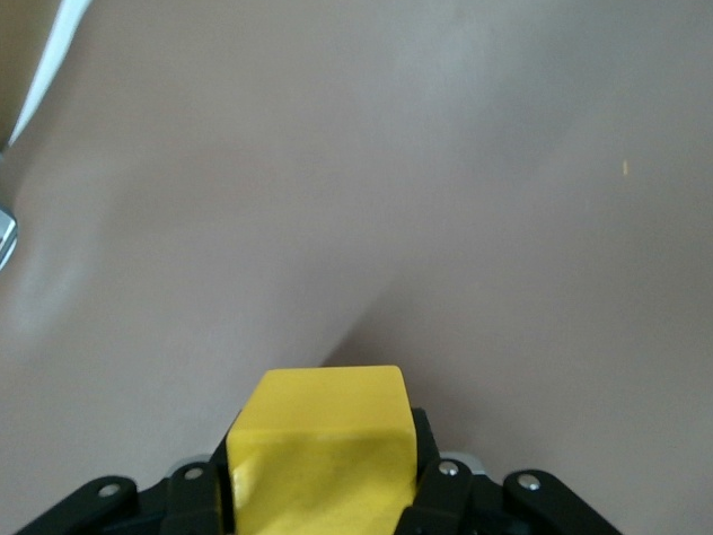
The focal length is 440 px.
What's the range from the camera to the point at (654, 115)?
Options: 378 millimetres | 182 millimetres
378 millimetres
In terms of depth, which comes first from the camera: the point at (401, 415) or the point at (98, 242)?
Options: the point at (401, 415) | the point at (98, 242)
the point at (401, 415)
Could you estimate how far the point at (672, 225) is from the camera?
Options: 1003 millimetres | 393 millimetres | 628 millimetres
393 millimetres
